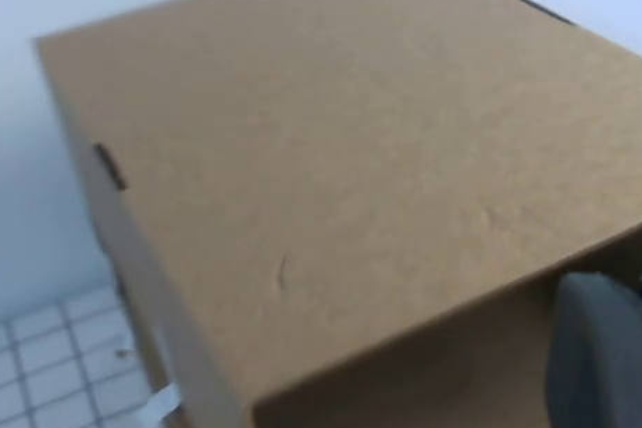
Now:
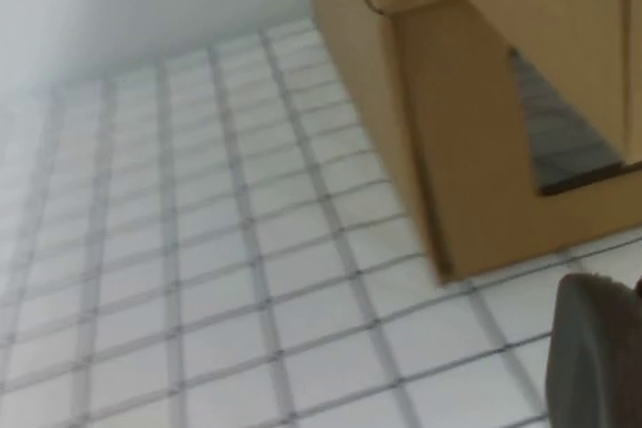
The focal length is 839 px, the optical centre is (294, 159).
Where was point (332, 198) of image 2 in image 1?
out of view
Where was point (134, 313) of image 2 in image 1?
out of view
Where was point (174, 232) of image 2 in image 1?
out of view
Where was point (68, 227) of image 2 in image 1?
out of view
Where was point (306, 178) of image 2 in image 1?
out of view
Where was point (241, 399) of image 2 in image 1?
out of view
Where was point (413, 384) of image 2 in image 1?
out of view
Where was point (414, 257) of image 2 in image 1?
out of view
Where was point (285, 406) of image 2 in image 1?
out of view
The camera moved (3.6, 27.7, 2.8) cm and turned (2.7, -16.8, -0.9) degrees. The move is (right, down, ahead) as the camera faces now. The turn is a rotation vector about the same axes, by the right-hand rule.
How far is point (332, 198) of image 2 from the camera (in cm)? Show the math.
Same point in image 1: out of view, so can't triangulate
Depth: about 44.5 cm
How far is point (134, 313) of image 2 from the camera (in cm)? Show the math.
Same point in image 1: out of view, so can't triangulate
Depth: about 40.1 cm
